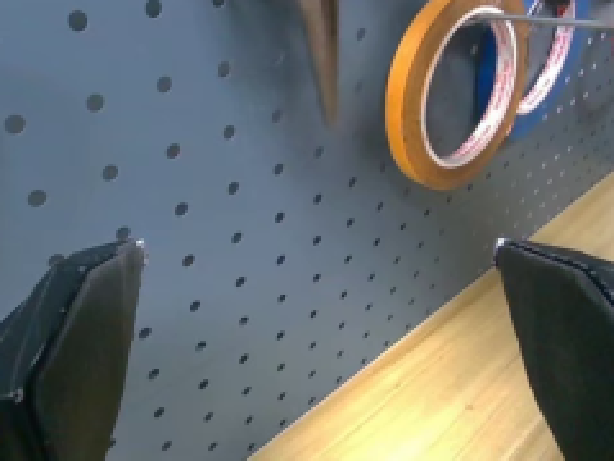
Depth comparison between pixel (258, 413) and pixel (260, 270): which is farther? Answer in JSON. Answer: {"answer": "pixel (258, 413)"}
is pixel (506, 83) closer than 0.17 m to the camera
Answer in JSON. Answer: {"answer": false}
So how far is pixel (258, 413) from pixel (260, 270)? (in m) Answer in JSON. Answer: {"answer_m": 0.102}
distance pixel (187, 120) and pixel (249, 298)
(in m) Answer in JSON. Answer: {"answer_m": 0.103}
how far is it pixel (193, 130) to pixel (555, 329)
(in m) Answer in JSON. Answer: {"answer_m": 0.152}
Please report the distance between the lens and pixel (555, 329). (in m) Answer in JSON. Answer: {"answer_m": 0.089}
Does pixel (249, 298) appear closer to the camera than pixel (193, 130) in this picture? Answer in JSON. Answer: {"answer": false}
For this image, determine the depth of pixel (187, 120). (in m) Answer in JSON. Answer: {"answer_m": 0.198}
